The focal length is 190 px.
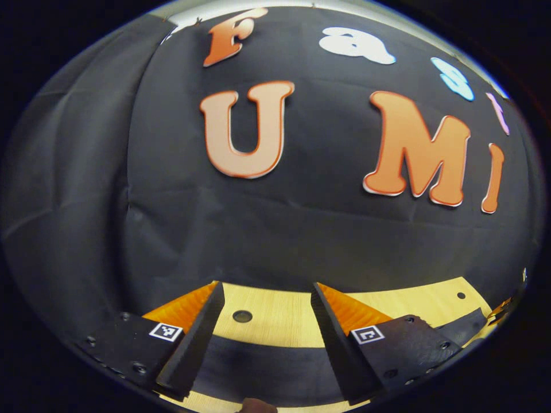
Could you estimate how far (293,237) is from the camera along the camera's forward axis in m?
0.48

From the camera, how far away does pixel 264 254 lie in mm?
523

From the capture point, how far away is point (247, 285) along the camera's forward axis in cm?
59.4

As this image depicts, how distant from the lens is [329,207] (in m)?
0.44

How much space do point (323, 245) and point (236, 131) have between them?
41.3cm

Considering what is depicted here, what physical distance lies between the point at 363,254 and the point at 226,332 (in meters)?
0.45

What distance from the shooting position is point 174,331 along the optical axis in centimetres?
5.9

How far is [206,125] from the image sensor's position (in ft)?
1.42

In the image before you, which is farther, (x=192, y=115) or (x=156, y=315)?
(x=192, y=115)

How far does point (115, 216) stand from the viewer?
472mm

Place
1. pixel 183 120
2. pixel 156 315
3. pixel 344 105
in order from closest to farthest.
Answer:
pixel 156 315 → pixel 344 105 → pixel 183 120

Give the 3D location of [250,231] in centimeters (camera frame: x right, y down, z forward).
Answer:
(-7.0, 7.9, 50.5)

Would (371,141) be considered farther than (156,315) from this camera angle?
Yes

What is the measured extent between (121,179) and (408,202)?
90.4cm

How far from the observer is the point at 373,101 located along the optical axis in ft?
1.05

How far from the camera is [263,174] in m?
0.44

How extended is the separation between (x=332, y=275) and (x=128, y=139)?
33.37 inches

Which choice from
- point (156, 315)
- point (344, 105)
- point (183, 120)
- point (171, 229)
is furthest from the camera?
point (171, 229)

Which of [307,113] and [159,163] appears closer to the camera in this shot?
[307,113]

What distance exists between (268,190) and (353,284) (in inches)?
16.93

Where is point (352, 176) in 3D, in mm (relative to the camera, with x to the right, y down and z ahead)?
(181, -79, 400)

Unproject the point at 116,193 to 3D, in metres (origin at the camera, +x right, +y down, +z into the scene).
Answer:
(-0.567, -0.059, 0.472)

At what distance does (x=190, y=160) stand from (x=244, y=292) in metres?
0.52
